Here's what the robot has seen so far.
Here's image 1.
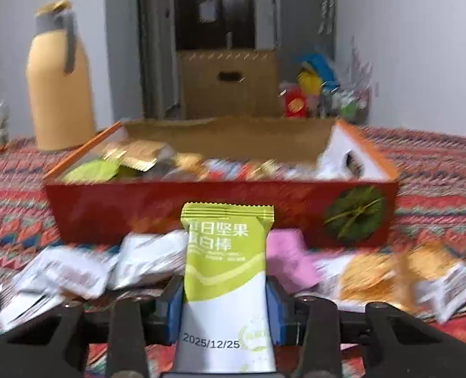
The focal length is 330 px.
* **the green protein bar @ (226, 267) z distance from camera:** 13.3 cm
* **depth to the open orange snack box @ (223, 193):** 26.4 cm
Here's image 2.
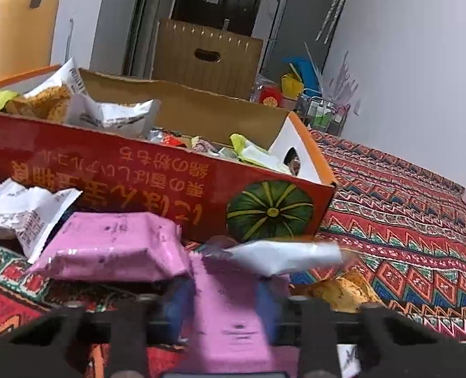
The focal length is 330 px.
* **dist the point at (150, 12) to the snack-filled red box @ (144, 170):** 412.0 cm
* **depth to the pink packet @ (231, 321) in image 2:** 11.9 cm
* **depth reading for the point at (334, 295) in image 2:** 17.9 cm
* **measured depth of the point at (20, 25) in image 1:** 235.2 cm
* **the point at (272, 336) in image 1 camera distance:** 10.5 cm
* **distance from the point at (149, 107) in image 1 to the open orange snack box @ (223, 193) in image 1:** 375.5 cm
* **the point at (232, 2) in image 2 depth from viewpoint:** 416.5 cm
